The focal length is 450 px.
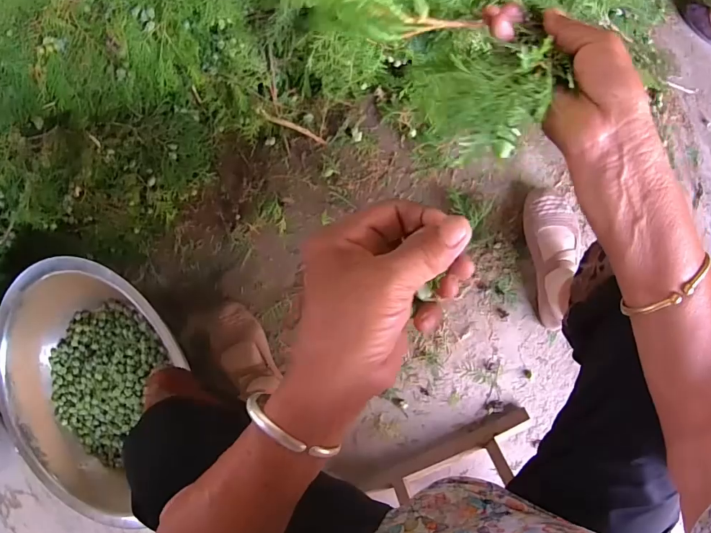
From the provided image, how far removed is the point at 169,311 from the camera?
75.3 centimetres

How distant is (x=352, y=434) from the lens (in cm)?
71.2

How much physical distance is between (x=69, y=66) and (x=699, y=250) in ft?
2.52

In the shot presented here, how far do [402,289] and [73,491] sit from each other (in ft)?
2.55

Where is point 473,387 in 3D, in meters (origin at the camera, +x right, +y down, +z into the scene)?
(0.192, 0.205, 0.702)

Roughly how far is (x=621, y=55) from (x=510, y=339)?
567mm

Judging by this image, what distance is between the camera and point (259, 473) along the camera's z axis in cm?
22.7

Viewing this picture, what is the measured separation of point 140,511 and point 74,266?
452 millimetres

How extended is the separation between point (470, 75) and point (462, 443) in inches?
25.01

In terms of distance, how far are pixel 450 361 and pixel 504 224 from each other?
0.24 meters

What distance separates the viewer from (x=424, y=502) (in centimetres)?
36.9

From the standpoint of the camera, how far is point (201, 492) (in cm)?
23.7

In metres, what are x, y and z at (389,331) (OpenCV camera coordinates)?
(0.017, 0.033, 0.224)

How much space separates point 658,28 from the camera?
26.72 inches

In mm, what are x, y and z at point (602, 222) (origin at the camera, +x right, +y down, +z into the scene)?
(138, -20, 221)

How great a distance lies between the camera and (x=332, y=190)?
28.47 inches

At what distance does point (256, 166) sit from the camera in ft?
2.43

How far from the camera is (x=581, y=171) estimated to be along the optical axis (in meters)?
0.22
